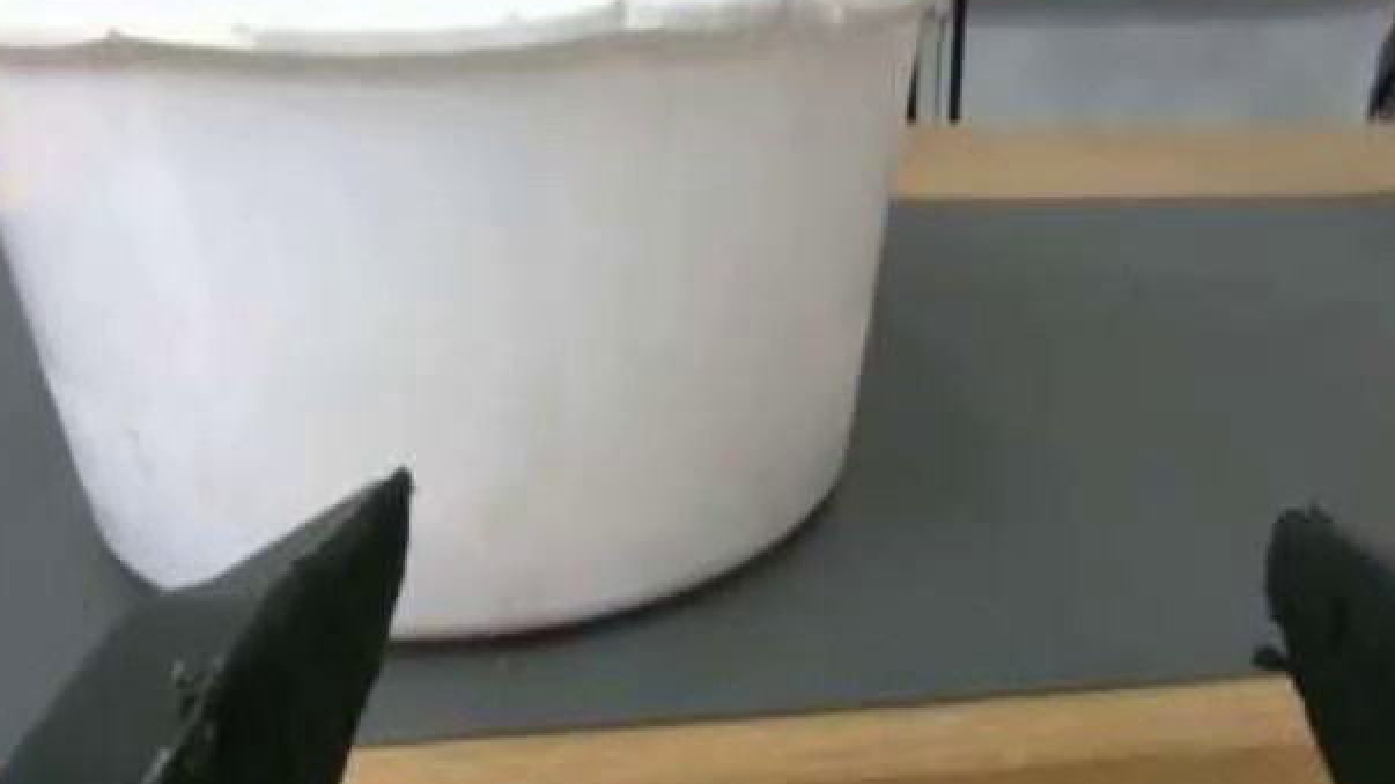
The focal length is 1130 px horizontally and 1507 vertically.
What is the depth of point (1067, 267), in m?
0.490
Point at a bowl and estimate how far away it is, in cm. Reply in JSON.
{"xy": [449, 290], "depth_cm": 20.4}
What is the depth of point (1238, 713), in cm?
23.1
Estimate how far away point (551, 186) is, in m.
0.202
